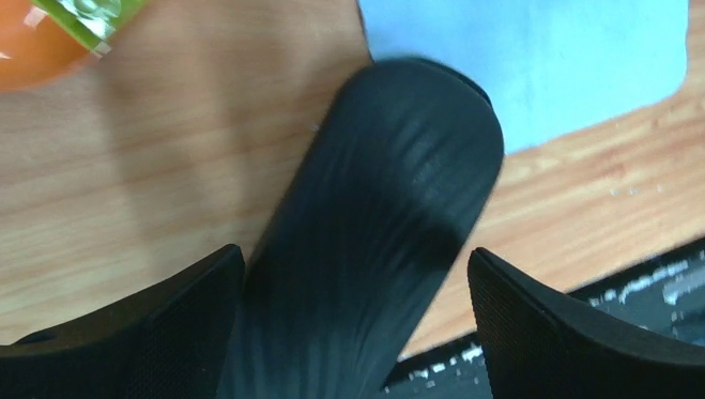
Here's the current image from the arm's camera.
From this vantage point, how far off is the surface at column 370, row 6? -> 15.0 centimetres, roughly.
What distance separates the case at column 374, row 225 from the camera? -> Depth: 15.3 centimetres.
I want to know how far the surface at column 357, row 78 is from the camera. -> Depth: 15.1 centimetres.
